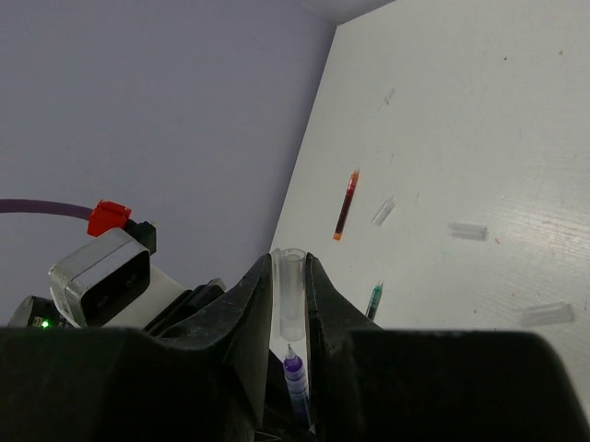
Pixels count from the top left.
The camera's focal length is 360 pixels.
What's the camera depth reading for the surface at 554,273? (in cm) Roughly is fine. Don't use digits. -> thirty-two centimetres
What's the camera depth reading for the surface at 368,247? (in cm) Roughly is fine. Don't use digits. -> fifty-three centimetres
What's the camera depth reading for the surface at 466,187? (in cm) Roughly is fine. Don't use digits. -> forty-one centimetres
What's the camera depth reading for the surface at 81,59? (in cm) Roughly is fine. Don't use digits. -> sixty-one centimetres
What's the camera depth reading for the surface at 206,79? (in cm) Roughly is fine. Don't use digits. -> seventy centimetres
